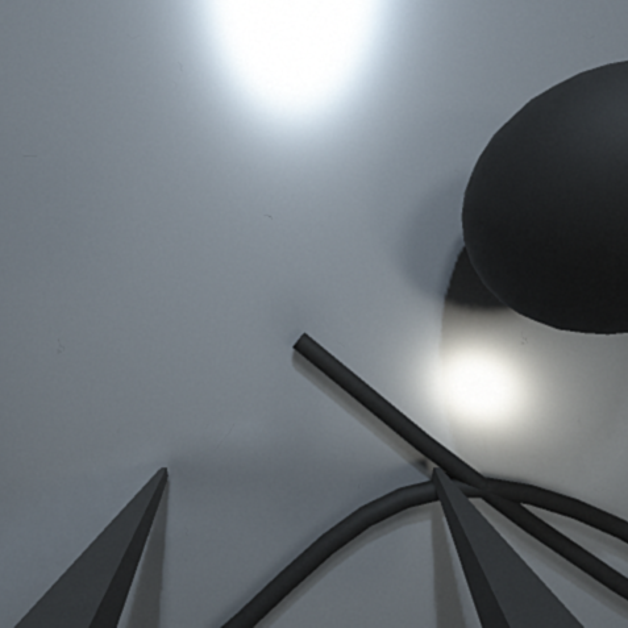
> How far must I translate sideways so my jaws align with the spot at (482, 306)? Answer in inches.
2.5 in to the right.
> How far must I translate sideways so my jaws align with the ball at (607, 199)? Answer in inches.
2.4 in to the right.
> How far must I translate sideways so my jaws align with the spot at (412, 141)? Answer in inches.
1.6 in to the right.
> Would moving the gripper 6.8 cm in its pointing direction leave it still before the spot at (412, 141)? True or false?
False.
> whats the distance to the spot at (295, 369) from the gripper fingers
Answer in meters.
0.034 m.
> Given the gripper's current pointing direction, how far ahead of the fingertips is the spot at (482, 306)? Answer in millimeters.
27 mm.
